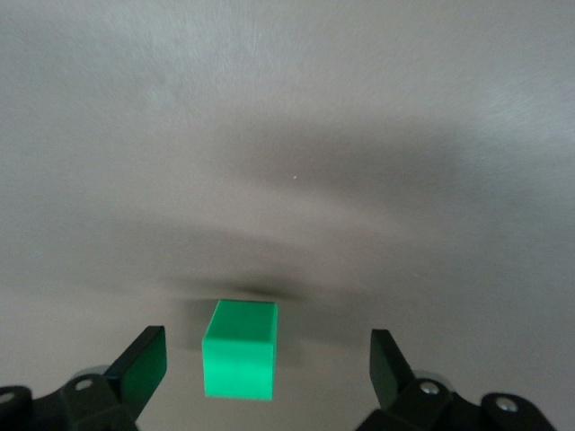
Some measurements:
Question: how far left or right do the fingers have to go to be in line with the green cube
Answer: 14 millimeters left

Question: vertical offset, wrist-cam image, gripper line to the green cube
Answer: 6 millimeters down

